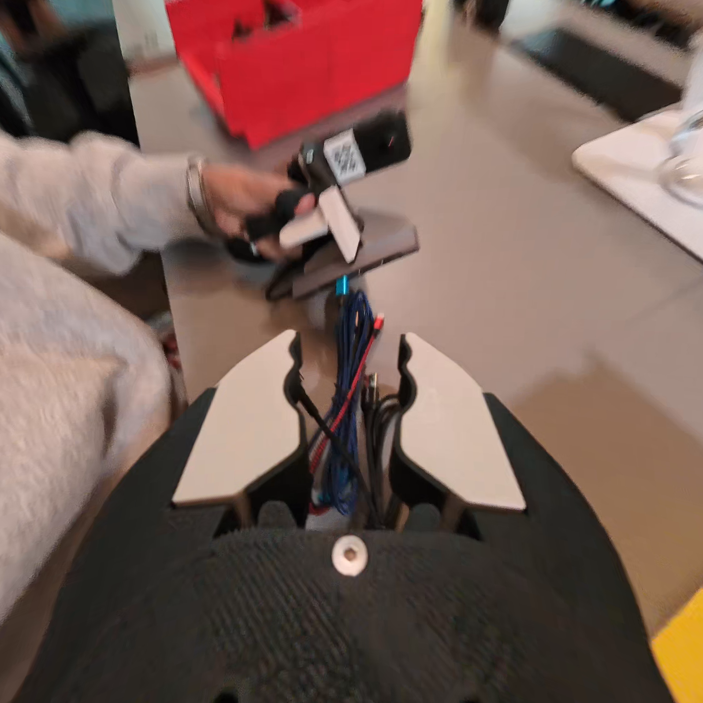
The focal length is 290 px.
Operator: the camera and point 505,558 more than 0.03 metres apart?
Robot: Yes.
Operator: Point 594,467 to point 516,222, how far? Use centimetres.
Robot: 24.3 centimetres.
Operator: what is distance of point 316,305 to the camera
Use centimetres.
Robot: 29.2 centimetres.
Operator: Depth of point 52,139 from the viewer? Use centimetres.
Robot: 80.8 centimetres.
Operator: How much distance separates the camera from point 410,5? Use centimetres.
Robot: 36.3 centimetres.
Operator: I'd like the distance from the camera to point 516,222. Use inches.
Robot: 12.4 inches.
